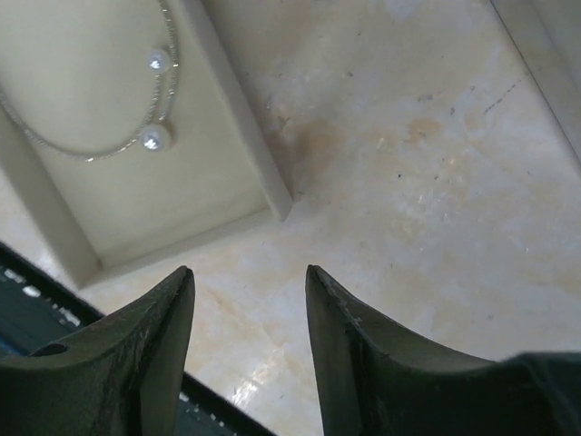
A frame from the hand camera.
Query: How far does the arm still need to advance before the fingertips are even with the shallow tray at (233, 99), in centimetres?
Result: 8.1
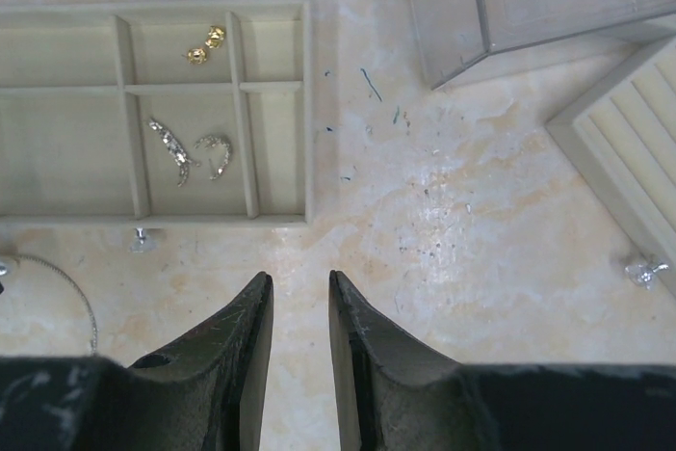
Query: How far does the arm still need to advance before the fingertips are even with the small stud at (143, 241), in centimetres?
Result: 8.7
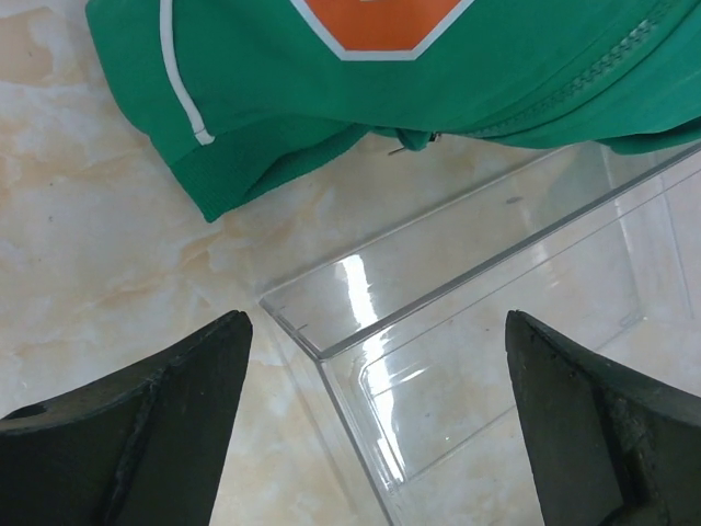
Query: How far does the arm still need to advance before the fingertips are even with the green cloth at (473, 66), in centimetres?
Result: 6.6
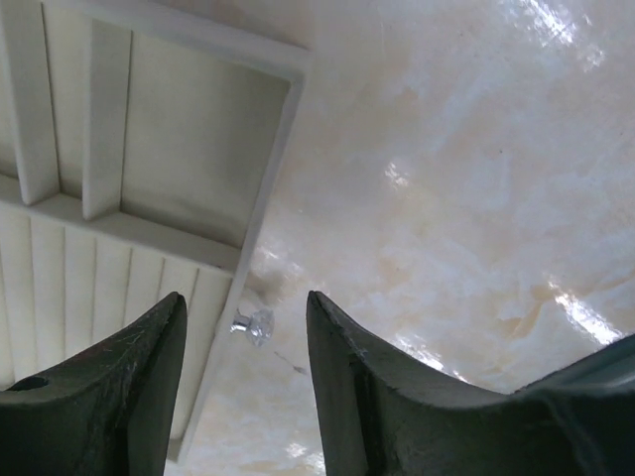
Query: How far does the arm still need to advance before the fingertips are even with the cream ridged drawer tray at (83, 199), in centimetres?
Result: 4.8
